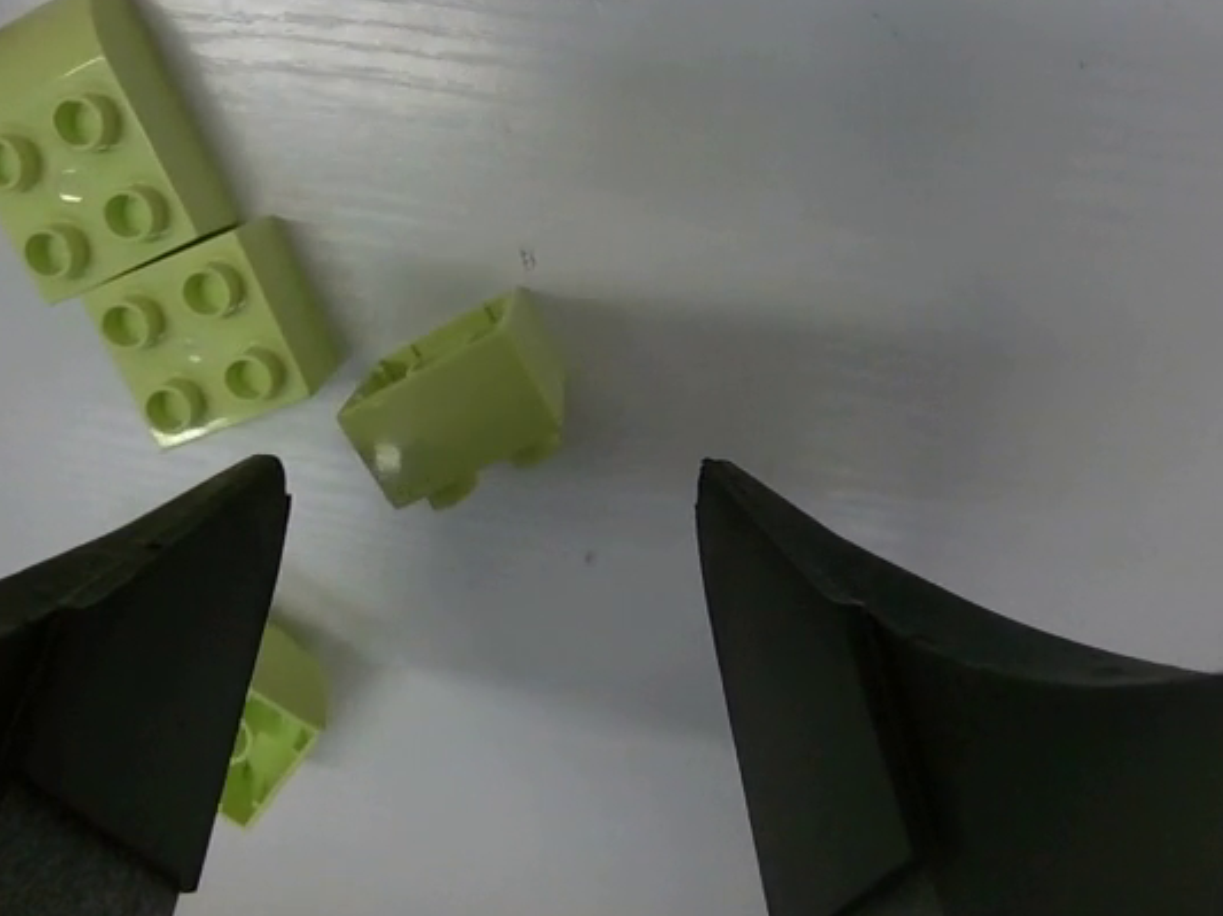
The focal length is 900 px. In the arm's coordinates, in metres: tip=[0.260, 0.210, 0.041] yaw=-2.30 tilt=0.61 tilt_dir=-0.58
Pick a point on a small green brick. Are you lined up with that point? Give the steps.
Small green brick: pixel (464, 400)
Where the gripper would land if lowered straight down: (487, 480)
Offset right in the picture: about -0.003 m
Offset up in the picture: about 0.014 m
Picture right, in the arm's axes = (cos(yaw), sin(yaw)) = (cos(-2.30), sin(-2.30)) = (-0.666, -0.746)
Picture up, in the arm's axes = (-sin(yaw), cos(yaw)) = (0.746, -0.666)
Move = offset right * picture right + offset up * picture up = -0.003 * (-0.666, -0.746) + 0.014 * (0.746, -0.666) = (0.012, -0.007) m
New position = tip + move = (0.260, 0.210) + (0.012, -0.007) = (0.272, 0.203) m
Distance to move = sqrt(0.012^2 + (-0.007)^2) = 0.014 m
Lined up (within 0.02 m)? 0.014 < 0.02, so yes
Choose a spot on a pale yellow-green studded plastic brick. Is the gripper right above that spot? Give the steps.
Pale yellow-green studded plastic brick: pixel (72, 125)
Where the gripper would land if lowered straight down: (487, 480)
Offset right in the picture: about -0.068 m
Offset up in the picture: about 0.057 m
Picture right, in the arm's axes = (cos(yaw), sin(yaw)) = (cos(-2.30), sin(-2.30)) = (-0.666, -0.746)
Picture up, in the arm's axes = (-sin(yaw), cos(yaw)) = (0.746, -0.666)
Move = offset right * picture right + offset up * picture up = -0.068 * (-0.666, -0.746) + 0.057 * (0.746, -0.666) = (0.088, 0.013) m
New position = tip + move = (0.260, 0.210) + (0.088, 0.013) = (0.348, 0.223) m
Distance to move = sqrt(0.088^2 + 0.013^2) = 0.089 m
Lined up (within 0.02 m)? 0.089 >= 0.02, so no
